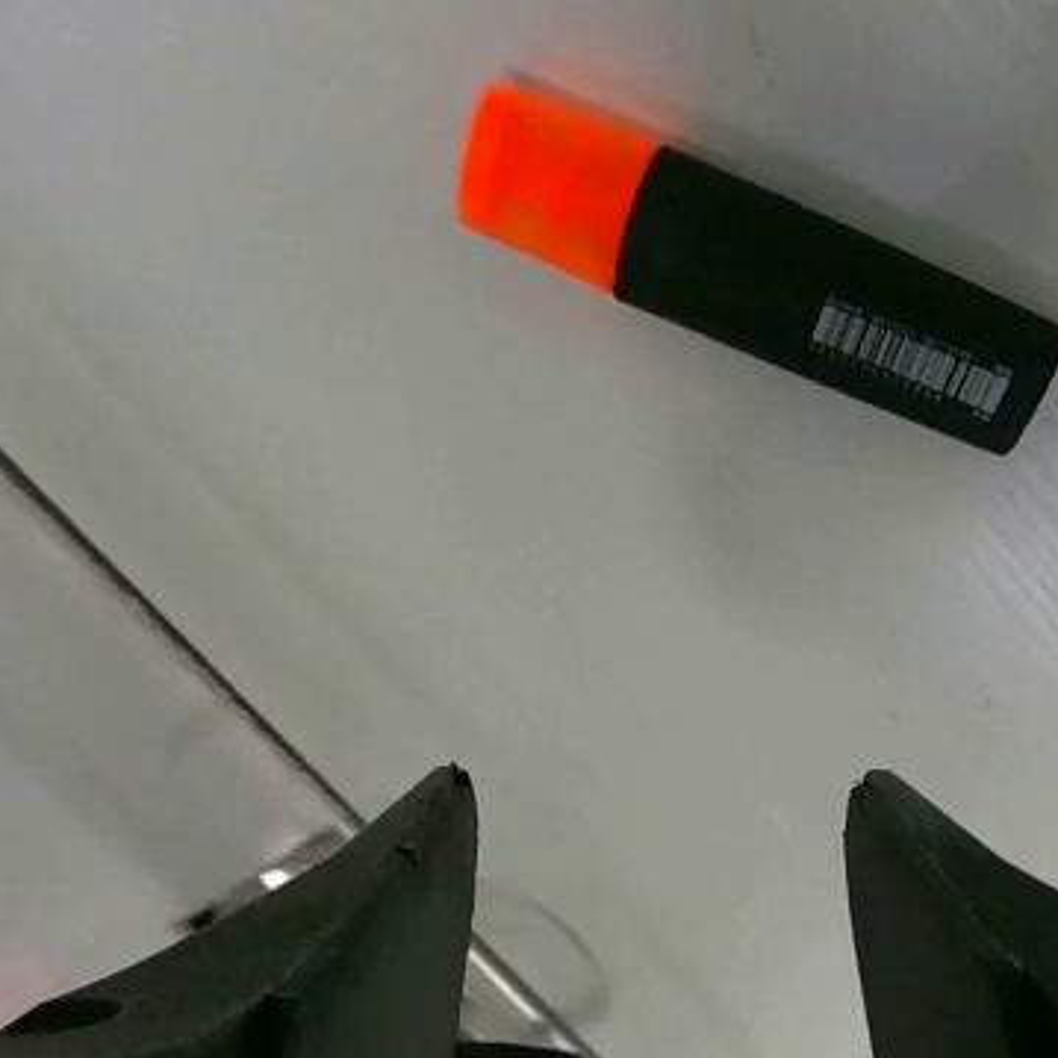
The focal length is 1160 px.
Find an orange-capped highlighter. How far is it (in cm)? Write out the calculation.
Pixel: (564, 184)
Endpoints: (468, 140), (1038, 403)
Span in pixels = sqrt((1038 - 468)**2 + (403 - 140)**2) = 628 px
Physical span ~ 10.4 cm
Distance from the camera = focal length * physical span / span in pixels = 1160 * 10.4 / 628 = 19.2 cm
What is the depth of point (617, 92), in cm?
19.4
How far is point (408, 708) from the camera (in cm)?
30.3
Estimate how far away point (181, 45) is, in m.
0.221
